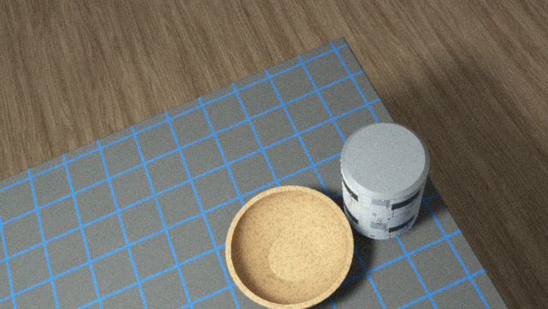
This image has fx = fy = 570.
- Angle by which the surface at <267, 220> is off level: 43°
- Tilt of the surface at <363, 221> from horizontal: 90°
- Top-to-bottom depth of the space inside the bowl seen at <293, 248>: 0.038 m
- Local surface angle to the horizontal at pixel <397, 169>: 0°
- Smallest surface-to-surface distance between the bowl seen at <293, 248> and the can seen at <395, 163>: 0.006 m
